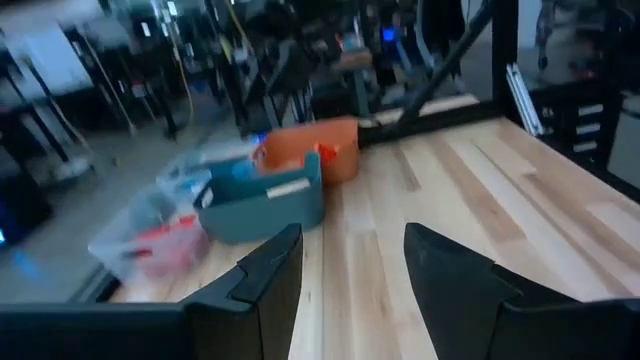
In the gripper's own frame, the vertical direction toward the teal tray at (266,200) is down.
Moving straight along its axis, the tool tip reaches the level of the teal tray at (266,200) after 13.2 in.
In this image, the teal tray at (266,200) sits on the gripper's left.
